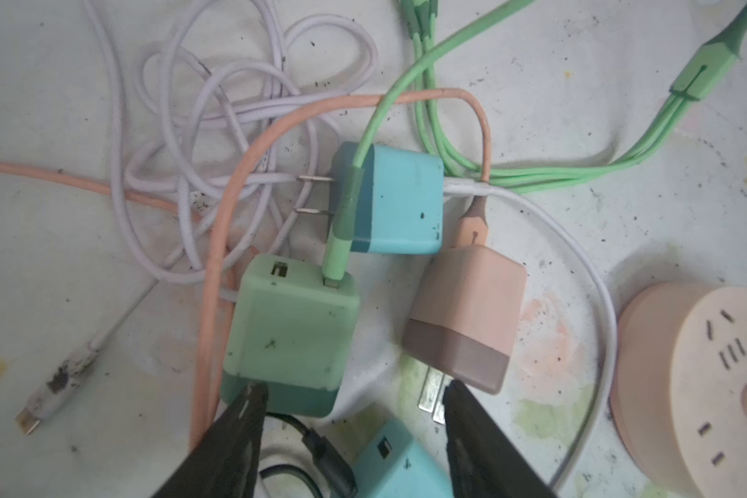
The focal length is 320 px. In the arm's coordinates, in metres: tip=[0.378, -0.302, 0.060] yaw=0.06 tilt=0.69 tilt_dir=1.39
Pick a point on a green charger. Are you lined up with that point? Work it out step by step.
Green charger: at (292, 335)
Going straight down, the gripper lands at: (344, 389)
Error right in the picture ≈ -0.018 m
Error up in the picture ≈ 0.017 m
Picture right, in the arm's axes = (cos(yaw), sin(yaw)) = (cos(0.06), sin(0.06)) = (0.998, 0.060)
Picture up, in the arm's axes = (-sin(yaw), cos(yaw)) = (-0.060, 0.998)
Move = error right × picture right + error up × picture up = -0.018 × (0.998, 0.060) + 0.017 × (-0.060, 0.998) = (-0.019, 0.016) m
Target = tip + move = (0.378, -0.302) + (-0.019, 0.016) = (0.359, -0.286) m
Length of the move = √((-0.019)² + 0.016²) = 0.025 m
Lined up (within 0.02 m)? 0.025 ≥ 0.02, so no
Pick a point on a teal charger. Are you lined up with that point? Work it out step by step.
Teal charger: at (396, 480)
Going straight down, the gripper lands at: (344, 389)
Error right in the picture ≈ 0.019 m
Error up in the picture ≈ -0.031 m
Picture right, in the arm's axes = (cos(yaw), sin(yaw)) = (cos(0.06), sin(0.06)) = (0.998, 0.060)
Picture up, in the arm's axes = (-sin(yaw), cos(yaw)) = (-0.060, 0.998)
Move = error right × picture right + error up × picture up = 0.019 × (0.998, 0.060) + (-0.031) × (-0.060, 0.998) = (0.021, -0.030) m
Target = tip + move = (0.378, -0.302) + (0.021, -0.030) = (0.399, -0.332) m
Length of the move = √(0.021² + (-0.030)²) = 0.037 m
Lined up (within 0.02 m)? 0.037 ≥ 0.02, so no
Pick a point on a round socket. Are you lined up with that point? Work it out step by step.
Round socket: at (717, 389)
Going straight down, the gripper lands at: (344, 389)
Error right in the picture ≈ 0.170 m
Error up in the picture ≈ -0.011 m
Picture right, in the arm's axes = (cos(yaw), sin(yaw)) = (cos(0.06), sin(0.06)) = (0.998, 0.060)
Picture up, in the arm's axes = (-sin(yaw), cos(yaw)) = (-0.060, 0.998)
Move = error right × picture right + error up × picture up = 0.170 × (0.998, 0.060) + (-0.011) × (-0.060, 0.998) = (0.170, -0.001) m
Target = tip + move = (0.378, -0.302) + (0.170, -0.001) = (0.548, -0.303) m
Length of the move = √(0.170² + (-0.001)²) = 0.170 m
Lined up (within 0.02 m)? 0.170 ≥ 0.02, so no
